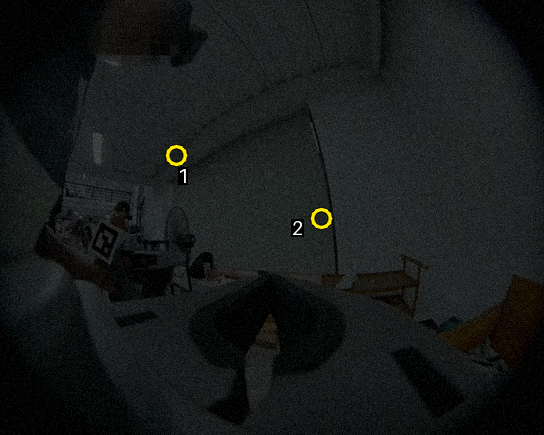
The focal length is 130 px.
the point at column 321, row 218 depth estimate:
1.23 m.
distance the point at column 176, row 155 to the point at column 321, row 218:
2.89 m.
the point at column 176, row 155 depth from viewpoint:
2.13 m.
